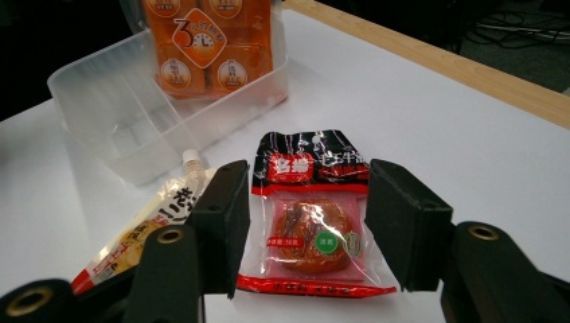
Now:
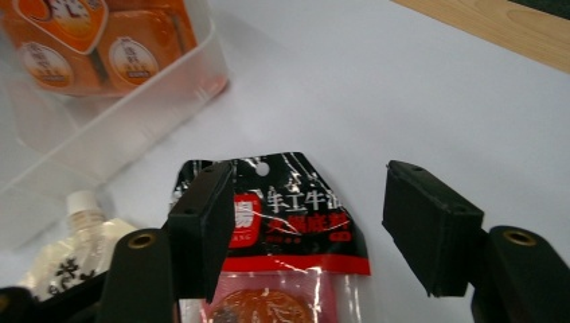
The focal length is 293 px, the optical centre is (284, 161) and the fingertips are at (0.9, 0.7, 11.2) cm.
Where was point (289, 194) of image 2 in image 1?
[332, 154]
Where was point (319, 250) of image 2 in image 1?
[350, 183]
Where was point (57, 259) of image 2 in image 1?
[175, 188]
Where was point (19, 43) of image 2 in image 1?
[166, 59]
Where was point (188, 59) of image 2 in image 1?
[268, 77]
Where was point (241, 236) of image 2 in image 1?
[301, 176]
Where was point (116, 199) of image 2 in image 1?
[209, 160]
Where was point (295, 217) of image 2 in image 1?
[335, 166]
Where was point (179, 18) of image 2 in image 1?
[266, 51]
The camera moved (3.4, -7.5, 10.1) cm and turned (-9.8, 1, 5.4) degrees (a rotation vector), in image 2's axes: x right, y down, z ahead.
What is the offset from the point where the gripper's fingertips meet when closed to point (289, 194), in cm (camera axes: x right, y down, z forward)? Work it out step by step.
In image 1: (332, 154)
Lens distortion: small
With the camera's turn undone = (332, 154) rotated by (9.8, -1, -5.4) degrees = (324, 99)
Parallax in y = 99 - 194 = -95 px
Pixels from centre = 99 - 161 = -62 px
Depth = (focal length * move down - pixels from centre * move ahead) / parallax = (293 * (-7.5) - (-62) * 10.1) / (-95) = (-2197.5 - (-626.2)) / (-95) = -1571.3 / (-95) = 16.5 cm
Right of the camera = (x - centre x) * depth / focal length = (289 - 284) * 16.5 / 293 = 0.3 cm
Down from the camera = (y - centre y) * depth / focal length = (194 - 161) * 16.5 / 293 = 1.9 cm
Offset = (right, down, depth) - fingertips = (0.3, 1.9, 16.5) - (0.9, 0.7, 11.2) = (-0.6, 1.2, 5.3) cm
Would closing now pinch that exact spot? no
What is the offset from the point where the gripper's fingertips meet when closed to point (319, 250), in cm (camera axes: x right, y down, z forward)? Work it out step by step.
In image 1: (350, 183)
Lens distortion: small
With the camera's turn undone = (350, 183) rotated by (9.8, -1, -5.4) degrees = (344, 127)
Parallax in y = 127 - 250 = -123 px
Pixels from centre = 127 - 161 = -34 px
Depth = (focal length * move down - pixels from centre * move ahead) / parallax = (293 * (-7.5) - (-34) * 10.1) / (-123) = (-2197.5 - (-343.4)) / (-123) = -1854.1 / (-123) = 15.1 cm
Right of the camera = (x - centre x) * depth / focal length = (319 - 284) * 15.1 / 293 = 1.8 cm
Down from the camera = (y - centre y) * depth / focal length = (250 - 161) * 15.1 / 293 = 4.6 cm
Offset = (right, down, depth) - fingertips = (1.8, 4.6, 15.1) - (0.9, 0.7, 11.2) = (0.9, 3.9, 3.9) cm
Would closing now pinch that exact spot? no
